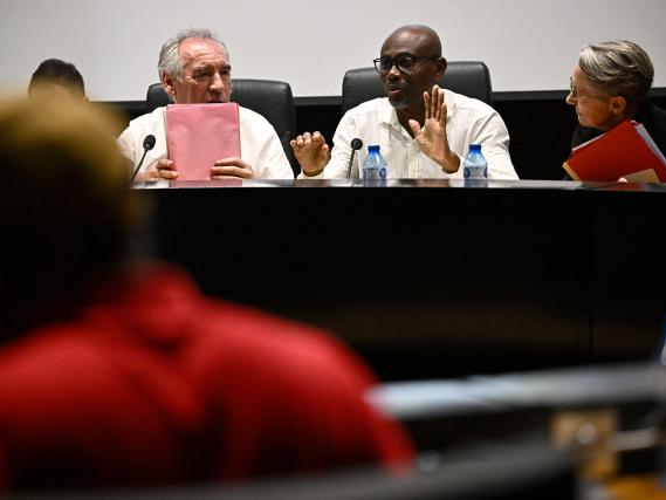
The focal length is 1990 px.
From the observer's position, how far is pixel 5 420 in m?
1.41

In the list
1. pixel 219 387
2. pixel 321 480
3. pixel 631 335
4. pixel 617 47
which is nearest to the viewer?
pixel 321 480

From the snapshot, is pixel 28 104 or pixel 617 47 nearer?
pixel 28 104

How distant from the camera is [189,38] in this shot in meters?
6.83

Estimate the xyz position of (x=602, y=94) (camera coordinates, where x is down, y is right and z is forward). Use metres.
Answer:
(-0.43, 0.74, 5.49)

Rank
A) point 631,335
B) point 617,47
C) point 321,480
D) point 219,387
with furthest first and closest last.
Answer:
point 617,47 → point 631,335 → point 219,387 → point 321,480

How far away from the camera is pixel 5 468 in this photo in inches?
55.2

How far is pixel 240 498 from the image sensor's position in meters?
1.19

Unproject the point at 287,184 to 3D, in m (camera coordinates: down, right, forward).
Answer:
(-0.16, -0.11, 4.80)

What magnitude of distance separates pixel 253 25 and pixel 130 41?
551 millimetres

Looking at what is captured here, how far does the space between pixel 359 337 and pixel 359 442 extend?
3.12m

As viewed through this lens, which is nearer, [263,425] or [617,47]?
[263,425]

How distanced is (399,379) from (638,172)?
0.79 meters

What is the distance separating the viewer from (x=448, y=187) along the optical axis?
4.51 metres

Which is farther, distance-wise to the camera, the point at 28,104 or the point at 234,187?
the point at 234,187

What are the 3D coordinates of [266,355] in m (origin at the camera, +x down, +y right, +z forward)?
(0.08, -0.05, 1.48)

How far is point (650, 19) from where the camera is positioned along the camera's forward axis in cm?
825

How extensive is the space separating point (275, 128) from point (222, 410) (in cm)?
558

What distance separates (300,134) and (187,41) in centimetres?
160

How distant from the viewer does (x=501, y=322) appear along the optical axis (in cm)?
448

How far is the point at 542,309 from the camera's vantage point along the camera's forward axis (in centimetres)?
443

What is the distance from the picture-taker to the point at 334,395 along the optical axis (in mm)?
1488

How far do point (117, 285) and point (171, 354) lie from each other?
0.08 metres
